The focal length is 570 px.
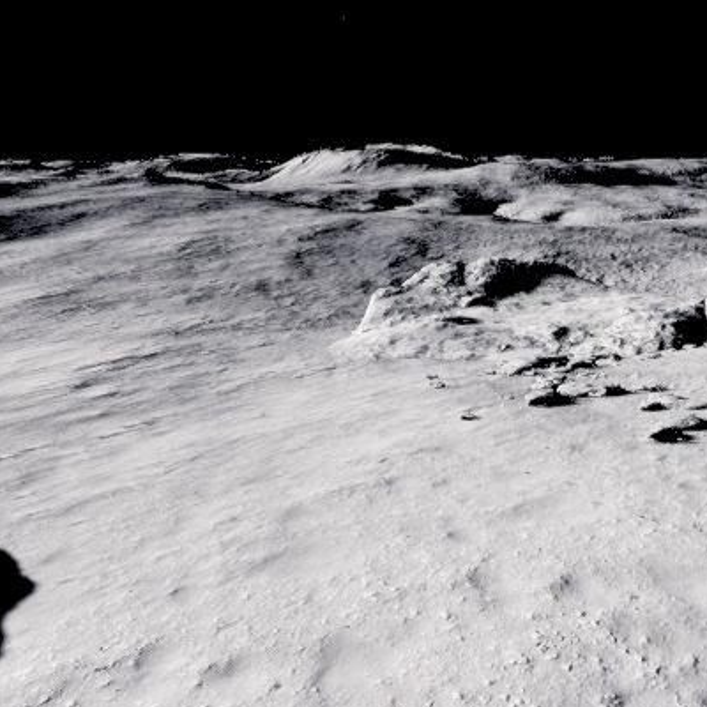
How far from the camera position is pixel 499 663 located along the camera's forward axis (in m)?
6.07

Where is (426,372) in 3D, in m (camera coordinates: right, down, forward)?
(3.37, 0.75, 26.41)

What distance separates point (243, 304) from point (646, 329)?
37.3 m

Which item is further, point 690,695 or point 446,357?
point 446,357

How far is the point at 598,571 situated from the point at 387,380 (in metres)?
17.1

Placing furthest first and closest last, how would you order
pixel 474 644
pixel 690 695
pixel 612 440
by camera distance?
pixel 612 440
pixel 474 644
pixel 690 695

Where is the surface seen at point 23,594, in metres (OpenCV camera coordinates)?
(-4.94, 3.56, 8.87)

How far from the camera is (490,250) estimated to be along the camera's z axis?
258 feet

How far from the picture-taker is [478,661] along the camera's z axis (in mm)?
6134

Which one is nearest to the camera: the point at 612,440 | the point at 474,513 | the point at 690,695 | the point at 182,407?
the point at 690,695

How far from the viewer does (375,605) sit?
293 inches

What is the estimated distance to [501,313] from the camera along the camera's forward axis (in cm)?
4030

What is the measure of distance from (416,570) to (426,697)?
248cm

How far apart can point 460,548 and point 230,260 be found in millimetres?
72373

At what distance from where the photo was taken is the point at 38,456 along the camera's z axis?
55.4 feet

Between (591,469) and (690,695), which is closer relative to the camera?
(690,695)

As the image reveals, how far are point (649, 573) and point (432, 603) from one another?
271 centimetres

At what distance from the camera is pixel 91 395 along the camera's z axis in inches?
1004

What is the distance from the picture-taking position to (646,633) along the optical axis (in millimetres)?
6239

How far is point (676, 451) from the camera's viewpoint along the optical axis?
11524 mm

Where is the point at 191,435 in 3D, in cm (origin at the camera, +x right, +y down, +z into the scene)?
(-496, 244, 1763)

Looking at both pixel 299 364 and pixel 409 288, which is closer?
pixel 299 364

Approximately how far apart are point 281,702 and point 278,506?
535cm
